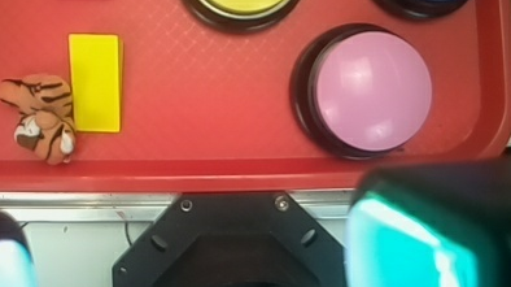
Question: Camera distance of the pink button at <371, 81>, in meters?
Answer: Approximately 0.250m.

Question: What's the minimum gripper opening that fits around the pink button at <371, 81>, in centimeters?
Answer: Roughly 7.0cm.

